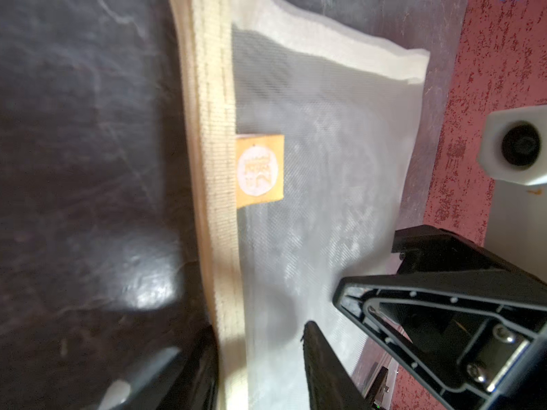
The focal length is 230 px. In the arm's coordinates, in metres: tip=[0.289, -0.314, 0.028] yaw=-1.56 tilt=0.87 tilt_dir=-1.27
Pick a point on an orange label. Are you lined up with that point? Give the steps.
Orange label: at (259, 171)
Spot straight below the gripper: (237, 315)
Gap right in the image ≈ 0.003 m
Gap up in the image ≈ 0.063 m
Image right, in the arm's axes = (cos(yaw), sin(yaw)) = (cos(-1.56), sin(-1.56)) = (0.011, -1.000)
Image up, in the arm's axes = (-sin(yaw), cos(yaw)) = (1.000, 0.011)
Move = gap right × image right + gap up × image up = 0.003 × (0.011, -1.000) + 0.063 × (1.000, 0.011) = (0.063, -0.002) m
Target = tip + move = (0.289, -0.314) + (0.063, -0.002) = (0.352, -0.316) m
Distance to move = √(0.063² + (-0.002)²) = 0.063 m
Lined up (within 0.02 m)? 0.063 ≥ 0.02, so no
